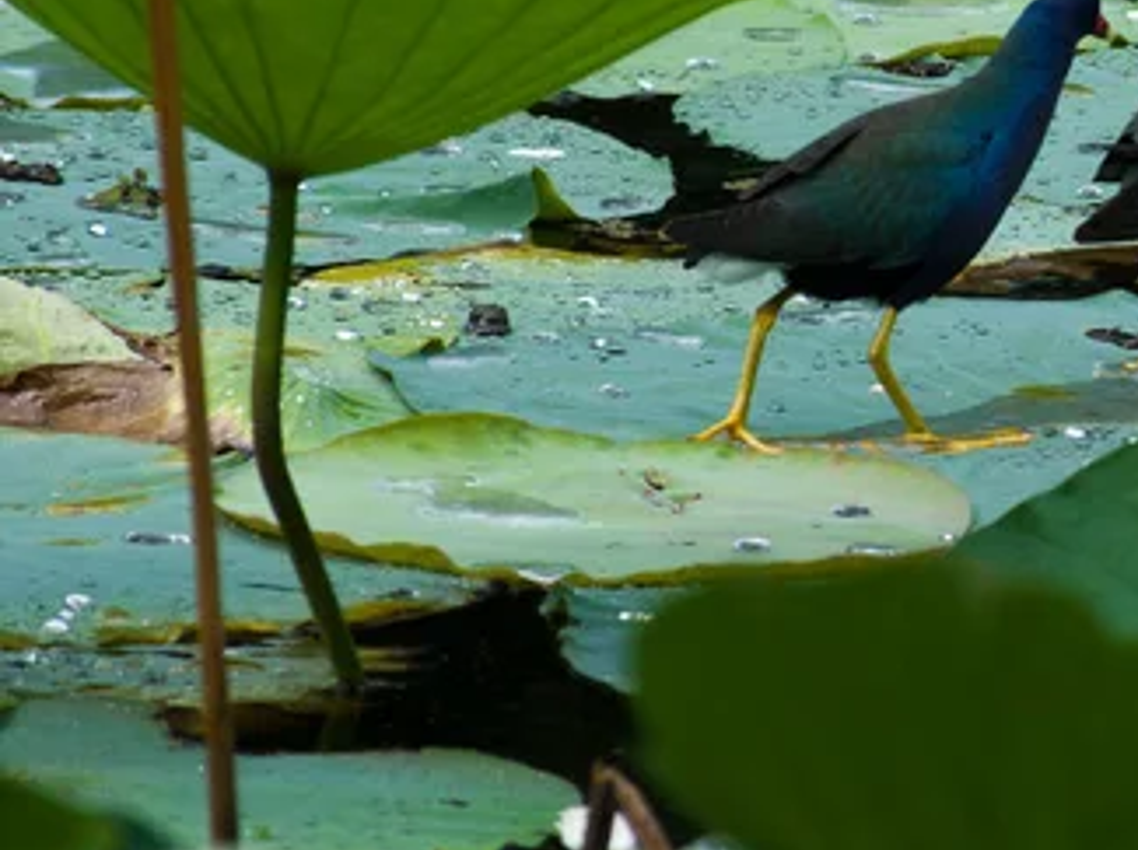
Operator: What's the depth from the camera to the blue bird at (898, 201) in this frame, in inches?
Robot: approx. 106.9 in
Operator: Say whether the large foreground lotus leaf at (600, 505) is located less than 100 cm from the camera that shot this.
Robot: no
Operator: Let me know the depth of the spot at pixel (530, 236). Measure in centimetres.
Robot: approx. 300.4 cm
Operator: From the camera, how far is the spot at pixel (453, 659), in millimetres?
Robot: approx. 2322 mm
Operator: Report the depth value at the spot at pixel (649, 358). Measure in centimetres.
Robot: approx. 275.0 cm
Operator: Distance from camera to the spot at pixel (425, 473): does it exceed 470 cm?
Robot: no
